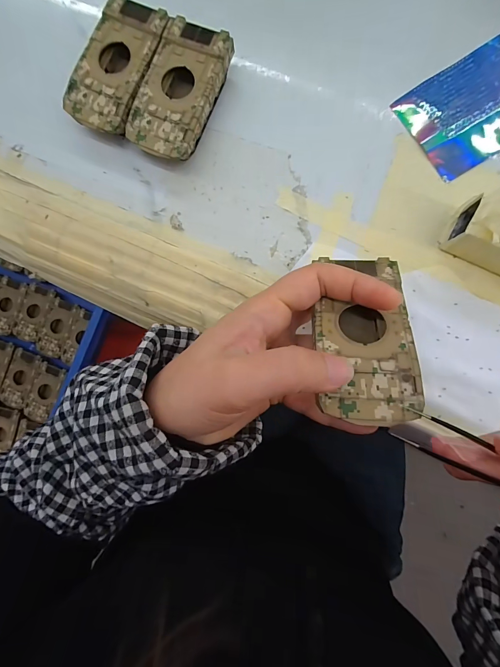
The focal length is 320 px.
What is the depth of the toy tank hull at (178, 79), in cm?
23.9
